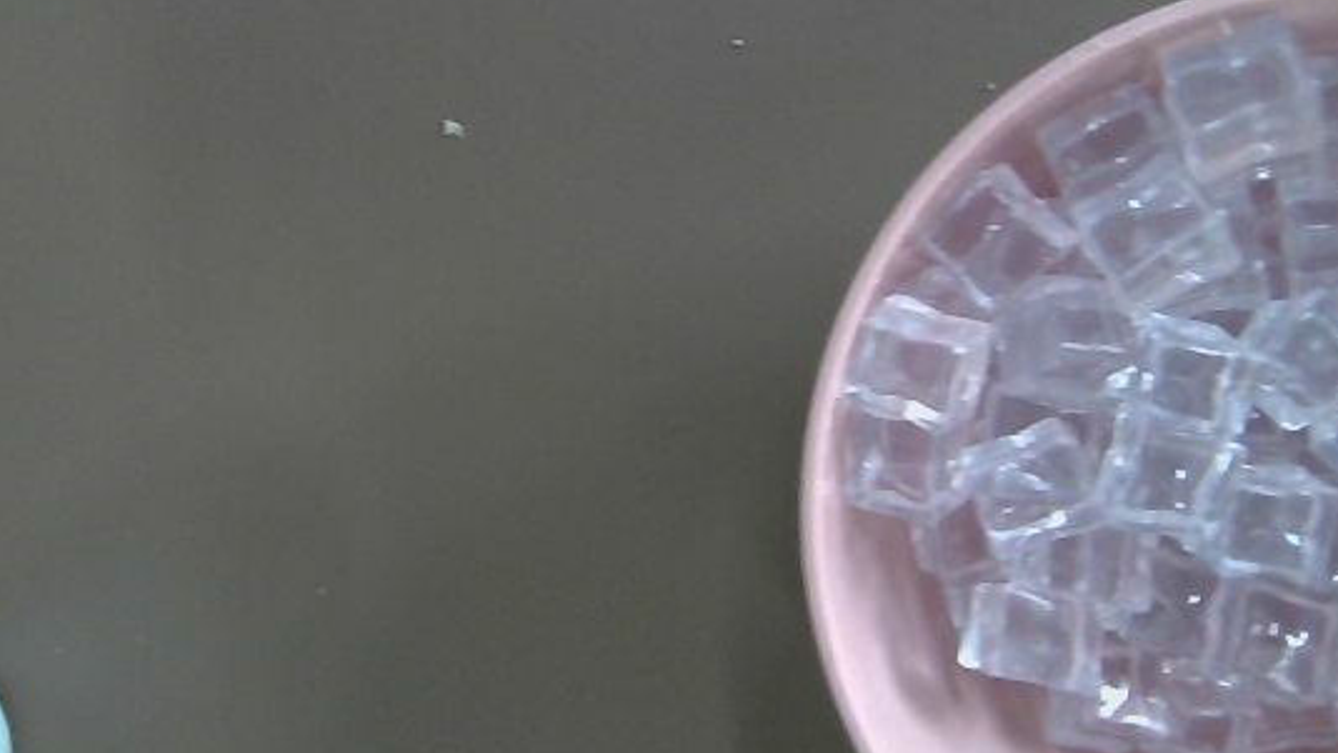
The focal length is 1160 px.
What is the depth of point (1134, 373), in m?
0.249
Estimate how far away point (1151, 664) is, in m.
0.266
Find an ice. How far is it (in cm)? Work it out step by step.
Pixel: (1244, 91)
Endpoints: (1220, 41), (1268, 167)
Apparent size = √((1268 − 1220)² + (167 − 41)²) = 135 px
Physical size ≈ 2.7 cm
Distance = focal length × physical size / apparent size = 1160 × 2.7 / 135 = 23.2 cm
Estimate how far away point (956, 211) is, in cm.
25.1
